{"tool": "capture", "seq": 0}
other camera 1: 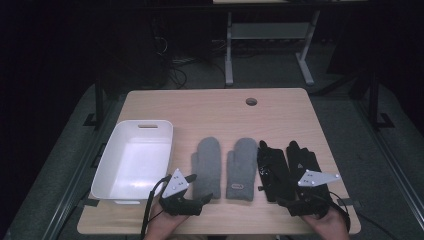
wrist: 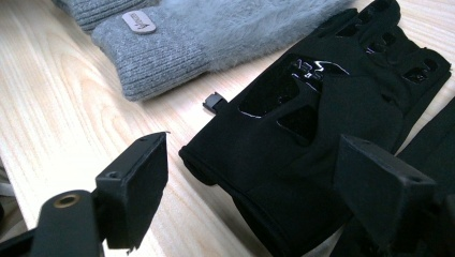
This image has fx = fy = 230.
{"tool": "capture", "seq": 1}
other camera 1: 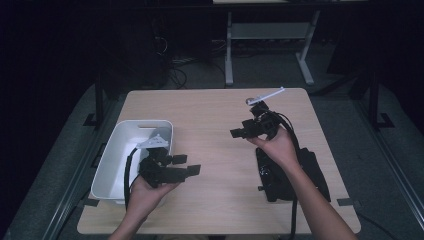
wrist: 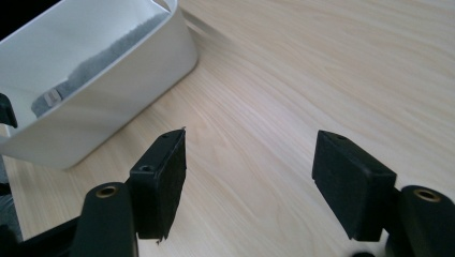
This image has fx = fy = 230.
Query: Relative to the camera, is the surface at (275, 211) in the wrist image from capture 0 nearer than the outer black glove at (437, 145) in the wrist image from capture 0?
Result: Yes
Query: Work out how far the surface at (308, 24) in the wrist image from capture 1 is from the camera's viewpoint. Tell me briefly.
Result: Roughly 338 millimeters from the viewpoint.
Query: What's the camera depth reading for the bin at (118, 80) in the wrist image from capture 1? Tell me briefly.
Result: The bin at (118, 80) in the wrist image from capture 1 sits about 267 millimeters away.
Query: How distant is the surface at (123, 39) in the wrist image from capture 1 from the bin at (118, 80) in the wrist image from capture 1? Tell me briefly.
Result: That's roughly 89 millimeters.
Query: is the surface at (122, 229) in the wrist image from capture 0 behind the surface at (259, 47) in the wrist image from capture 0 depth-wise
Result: No
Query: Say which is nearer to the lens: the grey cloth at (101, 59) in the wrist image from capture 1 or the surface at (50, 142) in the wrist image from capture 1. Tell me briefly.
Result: the surface at (50, 142) in the wrist image from capture 1
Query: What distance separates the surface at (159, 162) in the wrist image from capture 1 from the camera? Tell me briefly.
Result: Around 73 millimeters.
